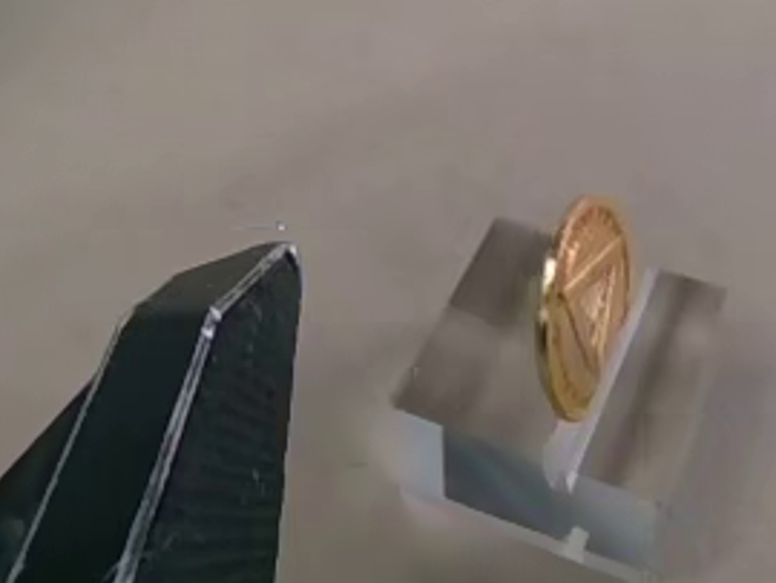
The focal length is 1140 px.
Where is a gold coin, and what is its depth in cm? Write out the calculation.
Location: (584, 300)
Opposite edges: (572, 421), (594, 198)
Apparent span = sqrt((594 - 572)**2 + (421 - 198)**2) = 224 px
Actual span ~ 2.5 cm
Distance from the camera = focal length * actual span / apparent span = 1140 * 2.5 / 224 = 12.7 cm
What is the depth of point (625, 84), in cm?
18.1
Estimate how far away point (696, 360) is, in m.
0.135
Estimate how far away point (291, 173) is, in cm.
17.0
